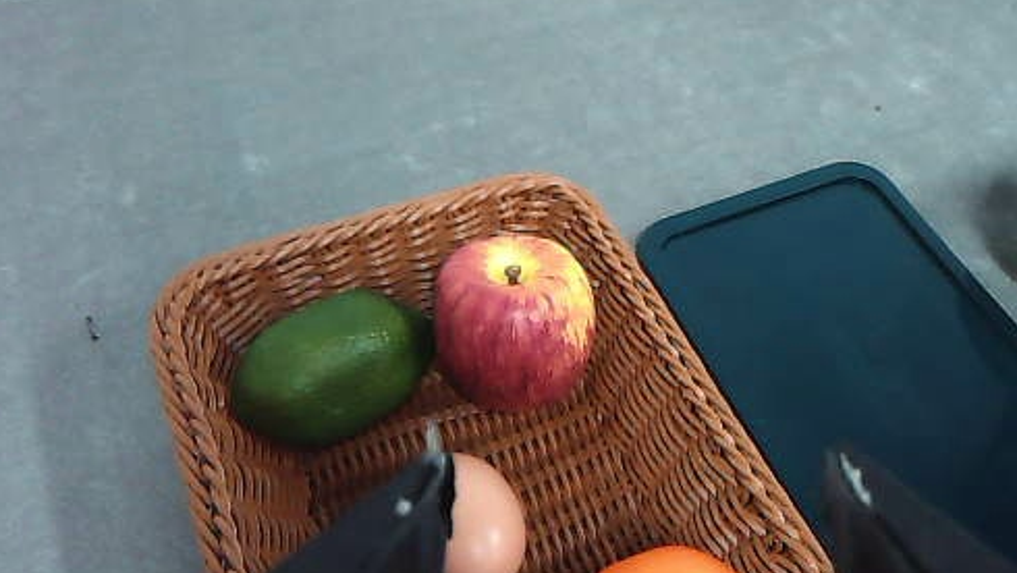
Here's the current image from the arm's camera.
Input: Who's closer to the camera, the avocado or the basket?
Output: the avocado
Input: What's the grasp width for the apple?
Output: 6.7 centimeters
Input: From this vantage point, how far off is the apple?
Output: 38.6 centimeters
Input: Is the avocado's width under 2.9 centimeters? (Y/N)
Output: N
